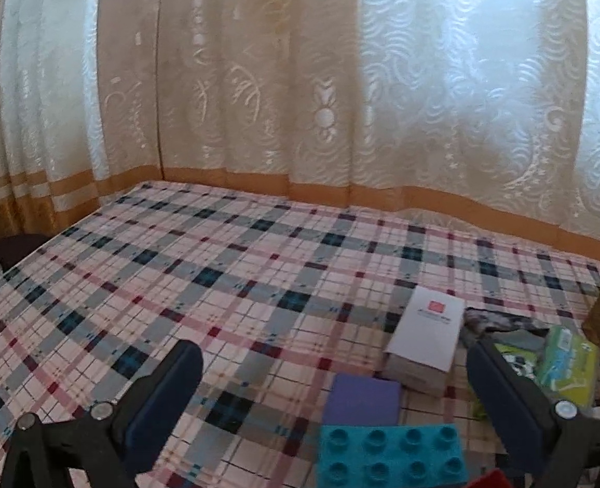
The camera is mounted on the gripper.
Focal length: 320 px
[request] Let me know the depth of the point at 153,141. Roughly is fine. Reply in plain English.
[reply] The point at 153,141 has a depth from the camera of 46 centimetres.
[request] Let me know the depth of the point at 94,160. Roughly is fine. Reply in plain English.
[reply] The point at 94,160 has a depth from the camera of 47 centimetres.
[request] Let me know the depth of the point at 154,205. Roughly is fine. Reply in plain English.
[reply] The point at 154,205 has a depth from the camera of 41 centimetres.
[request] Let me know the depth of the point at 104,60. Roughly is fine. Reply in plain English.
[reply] The point at 104,60 has a depth from the camera of 37 centimetres.
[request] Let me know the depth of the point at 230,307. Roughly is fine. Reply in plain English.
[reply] The point at 230,307 has a depth from the camera of 24 centimetres.
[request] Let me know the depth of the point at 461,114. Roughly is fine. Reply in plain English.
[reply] The point at 461,114 has a depth from the camera of 32 centimetres.
